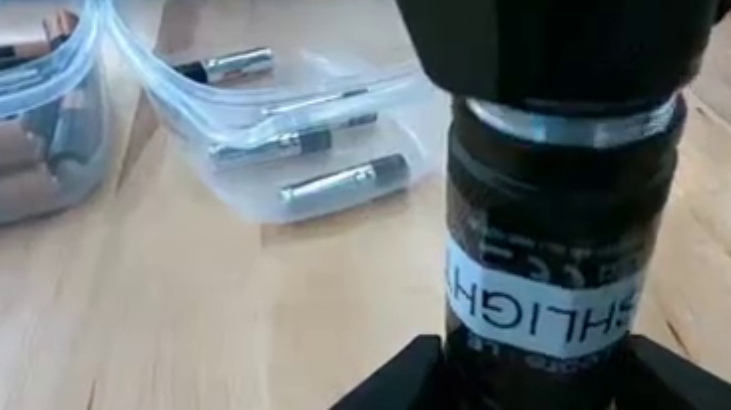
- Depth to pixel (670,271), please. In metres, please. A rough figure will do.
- 0.17 m
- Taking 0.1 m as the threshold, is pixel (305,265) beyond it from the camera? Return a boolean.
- True
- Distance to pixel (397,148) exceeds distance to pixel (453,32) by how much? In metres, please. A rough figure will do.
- 0.17 m
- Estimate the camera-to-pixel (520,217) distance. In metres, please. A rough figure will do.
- 0.07 m
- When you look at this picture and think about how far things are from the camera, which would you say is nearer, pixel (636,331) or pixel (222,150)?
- Pixel (636,331)
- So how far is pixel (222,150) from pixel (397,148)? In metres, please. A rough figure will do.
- 0.06 m
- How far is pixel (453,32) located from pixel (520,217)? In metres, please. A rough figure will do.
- 0.02 m
